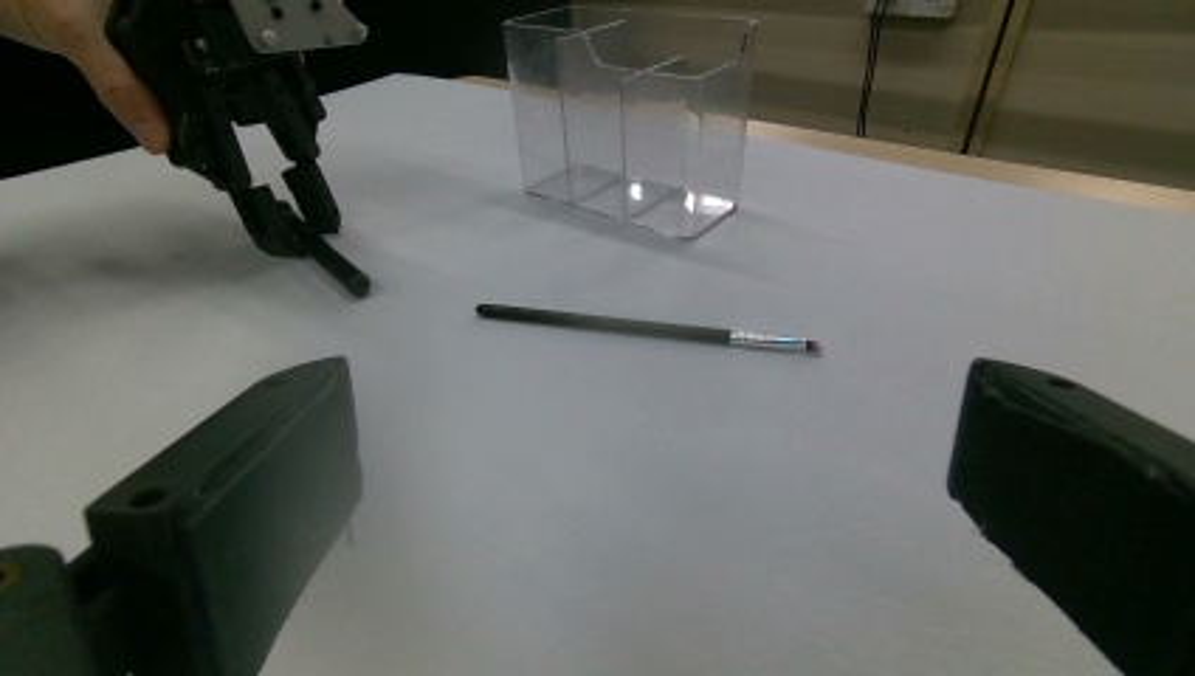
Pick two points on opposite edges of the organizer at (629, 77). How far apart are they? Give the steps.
Actual size ≈ 13.2 cm
Edges: (515, 112), (743, 130)
Size in the image = √((743 − 515)² + (130 − 112)²) = 229 px
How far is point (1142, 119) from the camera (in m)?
1.115
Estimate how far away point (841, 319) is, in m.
0.265
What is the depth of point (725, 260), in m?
0.312
